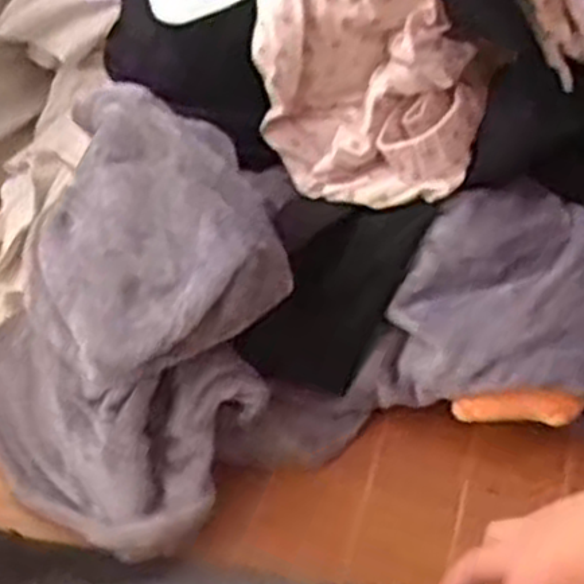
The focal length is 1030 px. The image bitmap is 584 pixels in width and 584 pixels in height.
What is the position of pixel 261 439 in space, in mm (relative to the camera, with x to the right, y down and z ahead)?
(-22, 109, 788)

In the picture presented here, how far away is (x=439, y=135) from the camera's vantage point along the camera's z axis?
0.739 meters

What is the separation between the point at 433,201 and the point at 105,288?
248 mm

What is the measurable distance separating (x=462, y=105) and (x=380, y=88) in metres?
0.063

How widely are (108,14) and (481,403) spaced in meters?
0.533

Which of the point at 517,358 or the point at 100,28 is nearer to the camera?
the point at 517,358

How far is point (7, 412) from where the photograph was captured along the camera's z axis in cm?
81.8

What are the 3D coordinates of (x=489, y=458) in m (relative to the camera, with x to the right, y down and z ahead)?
(0.144, 0.120, 0.767)

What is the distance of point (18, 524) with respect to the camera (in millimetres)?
770

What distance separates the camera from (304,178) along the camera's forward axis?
79.8cm

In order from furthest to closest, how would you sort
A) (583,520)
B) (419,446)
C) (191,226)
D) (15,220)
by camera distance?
1. (15,220)
2. (419,446)
3. (191,226)
4. (583,520)

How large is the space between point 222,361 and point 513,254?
0.221 metres

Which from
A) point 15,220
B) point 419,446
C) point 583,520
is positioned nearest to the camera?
point 583,520

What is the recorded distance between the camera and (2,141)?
1033 millimetres

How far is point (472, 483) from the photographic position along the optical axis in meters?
0.764

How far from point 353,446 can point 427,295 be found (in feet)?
0.420

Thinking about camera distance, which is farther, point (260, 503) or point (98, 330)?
point (260, 503)

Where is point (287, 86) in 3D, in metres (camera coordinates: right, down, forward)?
(-0.004, -0.154, 0.764)

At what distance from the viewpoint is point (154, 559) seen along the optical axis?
0.717 m

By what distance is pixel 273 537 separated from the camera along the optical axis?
2.383 ft

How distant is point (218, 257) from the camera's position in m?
0.681

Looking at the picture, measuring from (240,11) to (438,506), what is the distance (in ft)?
1.303

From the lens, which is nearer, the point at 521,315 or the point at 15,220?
the point at 521,315
